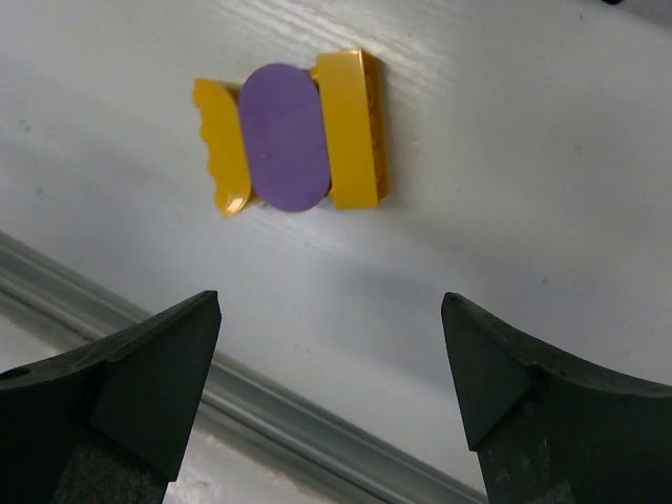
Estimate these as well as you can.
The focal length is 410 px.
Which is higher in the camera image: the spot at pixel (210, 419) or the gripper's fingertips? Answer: In the camera image, the gripper's fingertips appear higher than the spot at pixel (210, 419).
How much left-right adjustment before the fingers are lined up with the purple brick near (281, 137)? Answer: That's 0.9 in left.
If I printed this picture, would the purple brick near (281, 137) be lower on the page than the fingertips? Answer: No.
